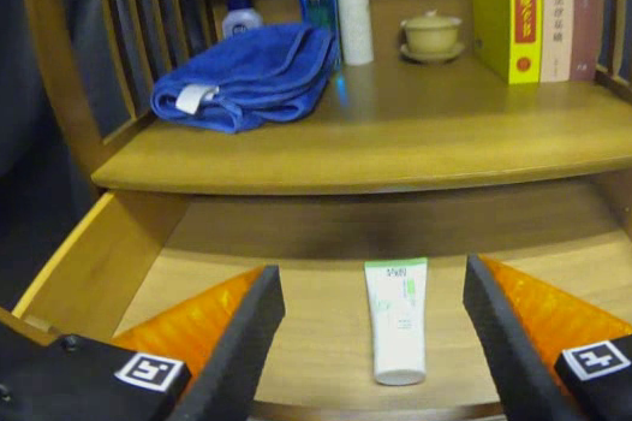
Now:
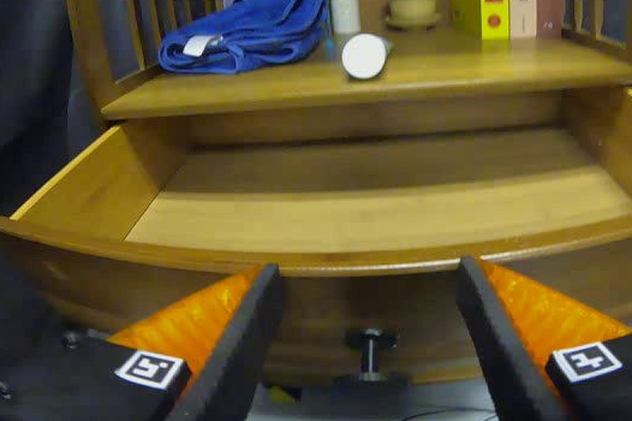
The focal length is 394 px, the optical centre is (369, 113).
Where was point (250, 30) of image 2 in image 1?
[249, 83]
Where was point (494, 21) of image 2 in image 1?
[523, 64]
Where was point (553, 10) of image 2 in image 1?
[589, 50]
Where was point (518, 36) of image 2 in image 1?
[549, 81]
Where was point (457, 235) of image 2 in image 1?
hidden
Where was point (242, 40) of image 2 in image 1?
[239, 96]
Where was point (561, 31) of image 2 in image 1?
[596, 75]
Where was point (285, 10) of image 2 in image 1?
[288, 54]
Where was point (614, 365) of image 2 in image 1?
on the gripper
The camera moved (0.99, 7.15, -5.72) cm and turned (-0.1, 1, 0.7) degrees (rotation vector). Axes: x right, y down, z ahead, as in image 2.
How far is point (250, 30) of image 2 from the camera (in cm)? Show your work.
Match in image 1: (249, 83)
Lens distortion: too large to triangulate
Depth by eye ~ 45.6 cm
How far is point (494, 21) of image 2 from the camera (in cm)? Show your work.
Match in image 1: (523, 64)
Lens distortion: too large to triangulate
Depth by eye ~ 52.0 cm
